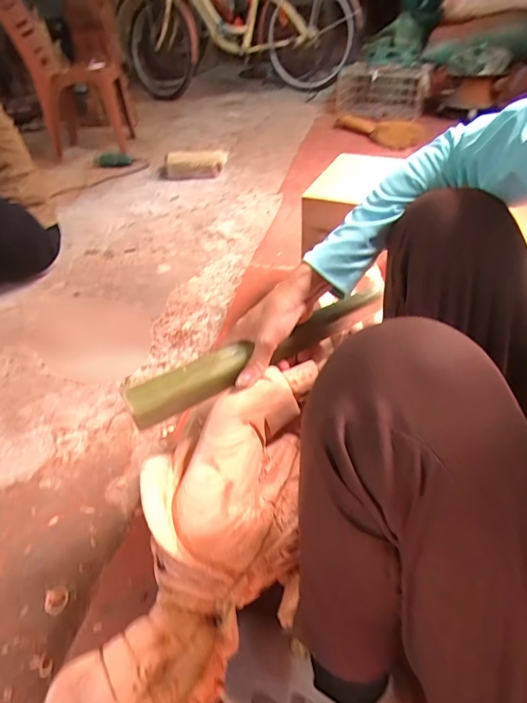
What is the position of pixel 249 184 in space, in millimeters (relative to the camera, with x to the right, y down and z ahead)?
(-63, -739, 1781)

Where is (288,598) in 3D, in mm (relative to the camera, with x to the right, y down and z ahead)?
(27, 261, 424)

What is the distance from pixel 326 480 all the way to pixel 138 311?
34.14 inches

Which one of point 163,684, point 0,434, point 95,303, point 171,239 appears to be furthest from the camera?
point 171,239

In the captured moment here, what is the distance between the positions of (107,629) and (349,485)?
477mm

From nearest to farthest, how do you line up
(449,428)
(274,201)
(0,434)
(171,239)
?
(449,428), (0,434), (171,239), (274,201)

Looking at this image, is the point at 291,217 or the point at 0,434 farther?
the point at 291,217

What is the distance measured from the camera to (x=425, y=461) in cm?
20.3

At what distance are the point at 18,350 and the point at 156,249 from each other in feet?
1.74

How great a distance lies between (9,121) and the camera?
3.281 feet

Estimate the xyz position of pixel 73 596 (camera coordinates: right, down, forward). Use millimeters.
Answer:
(-260, 336, 550)

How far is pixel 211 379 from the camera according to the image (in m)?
0.41

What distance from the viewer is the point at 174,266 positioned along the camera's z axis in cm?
118.3

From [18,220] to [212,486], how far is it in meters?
1.00

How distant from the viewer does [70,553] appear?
0.59m

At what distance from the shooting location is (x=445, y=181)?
38.2 cm

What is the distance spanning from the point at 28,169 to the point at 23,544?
3.371ft

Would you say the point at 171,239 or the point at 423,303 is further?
the point at 171,239

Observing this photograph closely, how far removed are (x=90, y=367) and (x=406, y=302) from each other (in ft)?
2.49

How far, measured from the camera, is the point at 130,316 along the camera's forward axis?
0.99 metres

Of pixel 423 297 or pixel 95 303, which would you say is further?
pixel 95 303

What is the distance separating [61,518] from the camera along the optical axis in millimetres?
623

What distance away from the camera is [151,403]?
391mm
